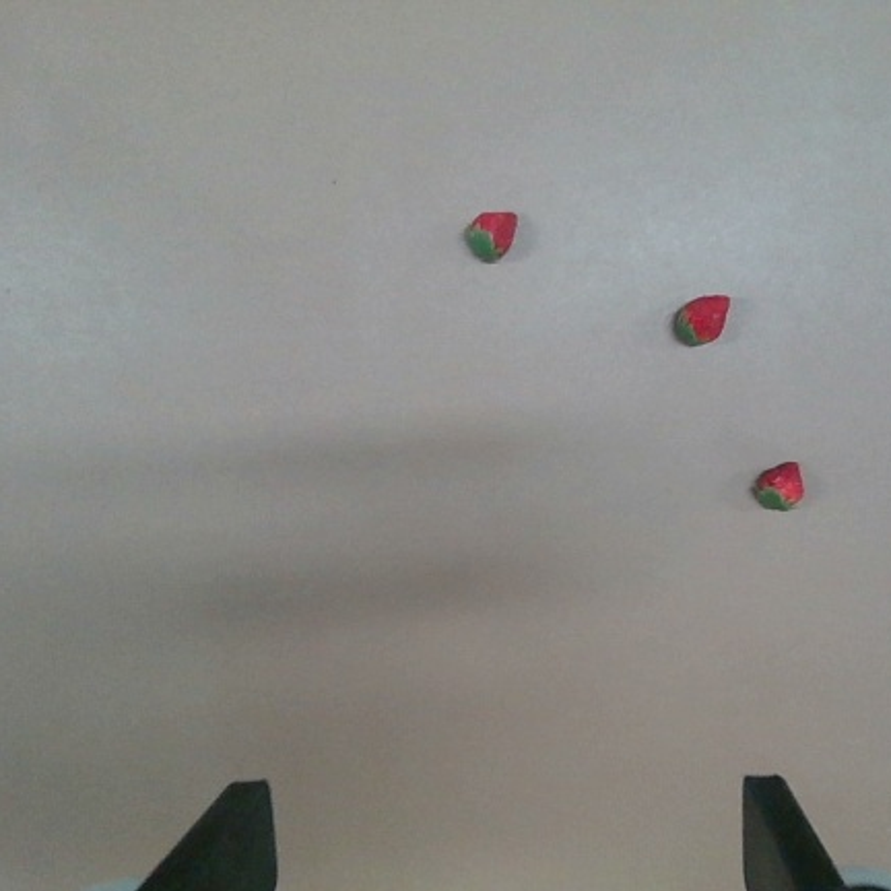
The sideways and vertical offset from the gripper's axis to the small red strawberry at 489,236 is 3 centimeters left and 19 centimeters up.
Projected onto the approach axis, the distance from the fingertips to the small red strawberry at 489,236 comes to 40 centimeters.
